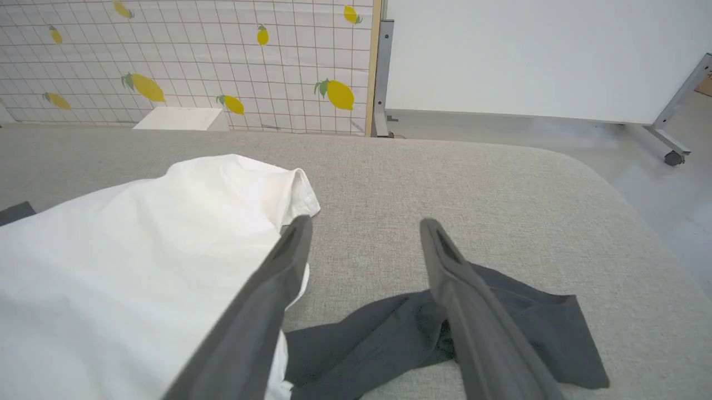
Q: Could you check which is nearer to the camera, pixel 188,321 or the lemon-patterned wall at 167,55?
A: pixel 188,321
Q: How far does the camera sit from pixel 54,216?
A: approx. 20.9 cm
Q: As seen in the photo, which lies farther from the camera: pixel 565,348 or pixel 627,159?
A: pixel 627,159
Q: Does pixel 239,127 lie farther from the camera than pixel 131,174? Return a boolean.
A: true
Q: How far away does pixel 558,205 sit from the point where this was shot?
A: approx. 30.6 cm
